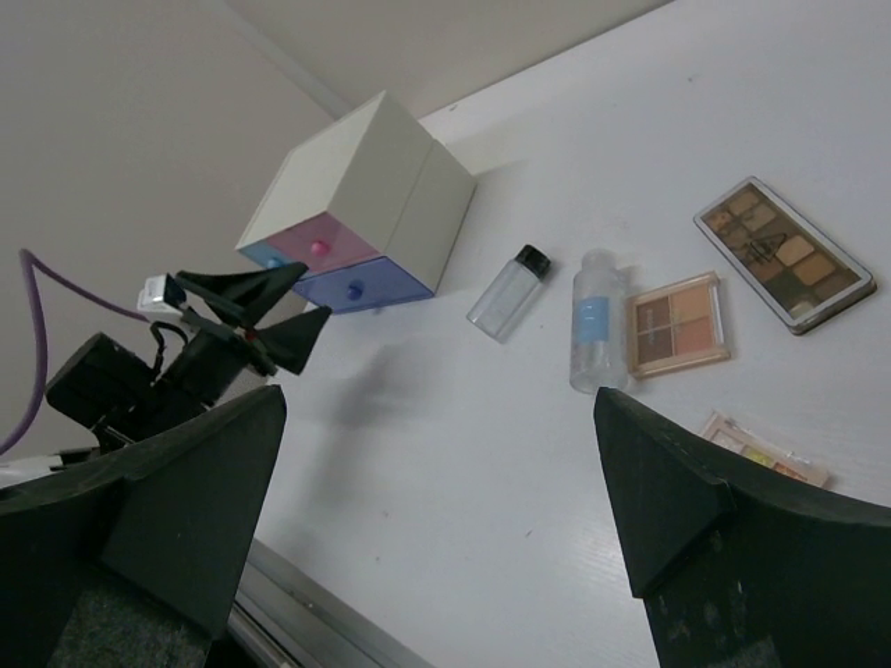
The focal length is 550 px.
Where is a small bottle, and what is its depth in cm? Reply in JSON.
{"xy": [493, 313], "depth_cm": 50.3}
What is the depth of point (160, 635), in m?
0.09
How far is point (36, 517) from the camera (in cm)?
6.6
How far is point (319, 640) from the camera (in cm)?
48.1
